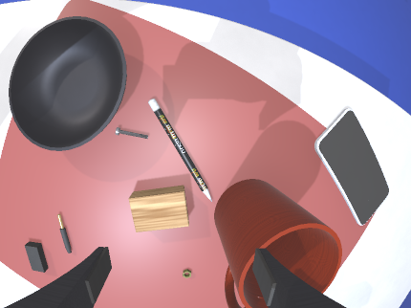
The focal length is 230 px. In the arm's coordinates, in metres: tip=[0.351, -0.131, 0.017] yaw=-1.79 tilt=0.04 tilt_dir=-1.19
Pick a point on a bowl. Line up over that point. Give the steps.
Bowl: pixel (67, 83)
Where the gripper would land: (180, 197)
Error right in the picture ≈ -0.118 m
Error up in the picture ≈ 0.115 m
Picture right, in the arm's axes = (cos(yaw), sin(yaw)) = (cos(-1.79), sin(-1.79)) = (-0.217, -0.976)
Picture up, in the arm's axes = (-sin(yaw), cos(yaw)) = (0.976, -0.217)
Move = error right * picture right + error up * picture up = -0.118 * (-0.217, -0.976) + 0.115 * (0.976, -0.217) = (0.138, 0.090) m
New position = tip + move = (0.351, -0.131) + (0.138, 0.090) = (0.489, -0.041) m
Length of the move = sqrt(0.138^2 + 0.090^2) = 0.165 m
Lined up before moving (within 0.02 m)? 0.165 >= 0.02, so no
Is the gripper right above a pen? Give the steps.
Pen: pixel (179, 146)
Where the gripper would land: (180, 197)
Error right in the picture ≈ -0.001 m
Error up in the picture ≈ 0.046 m
Picture right, in the arm's axes = (cos(yaw), sin(yaw)) = (cos(-1.79), sin(-1.79)) = (-0.217, -0.976)
Picture up, in the arm's axes = (-sin(yaw), cos(yaw)) = (0.976, -0.217)
Move = error right * picture right + error up * picture up = -0.001 * (-0.217, -0.976) + 0.046 * (0.976, -0.217) = (0.045, -0.009) m
New position = tip + move = (0.351, -0.131) + (0.045, -0.009) = (0.396, -0.140) m
Length of the move = sqrt(0.045^2 + (-0.009)^2) = 0.046 m
Lined up (within 0.02 m)? 0.046 >= 0.02, so no
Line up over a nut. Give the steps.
Nut: pixel (187, 275)
Where the gripper would land: (180, 197)
Error right in the picture ≈ 0.006 m
Error up in the picture ≈ -0.106 m
Picture right, in the arm's axes = (cos(yaw), sin(yaw)) = (cos(-1.79), sin(-1.79)) = (-0.217, -0.976)
Picture up, in the arm's axes = (-sin(yaw), cos(yaw)) = (0.976, -0.217)
Move = error right * picture right + error up * picture up = 0.006 * (-0.217, -0.976) + (-0.106) * (0.976, -0.217) = (-0.105, 0.017) m
New position = tip + move = (0.351, -0.131) + (-0.105, 0.017) = (0.246, -0.114) m
Length of the move = sqrt((-0.105)^2 + 0.017^2) = 0.106 m
Lined up before moving (within 0.02 m)? 0.106 >= 0.02, so no
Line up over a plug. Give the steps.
Plug: pixel (64, 235)
Where the gripper would land: (180, 197)
Error right in the picture ≈ -0.138 m
Error up in the picture ≈ -0.054 m
Picture right, in the arm's axes = (cos(yaw), sin(yaw)) = (cos(-1.79), sin(-1.79)) = (-0.217, -0.976)
Picture up, in the arm's axes = (-sin(yaw), cos(yaw)) = (0.976, -0.217)
Move = error right * picture right + error up * picture up = -0.138 * (-0.217, -0.976) + (-0.054) * (0.976, -0.217) = (-0.023, 0.146) m
New position = tip + move = (0.351, -0.131) + (-0.023, 0.146) = (0.328, 0.015) m
Length of the move = sqrt((-0.023)^2 + 0.146^2) = 0.148 m
Lined up before moving (within 0.02 m)? 0.148 >= 0.02, so no
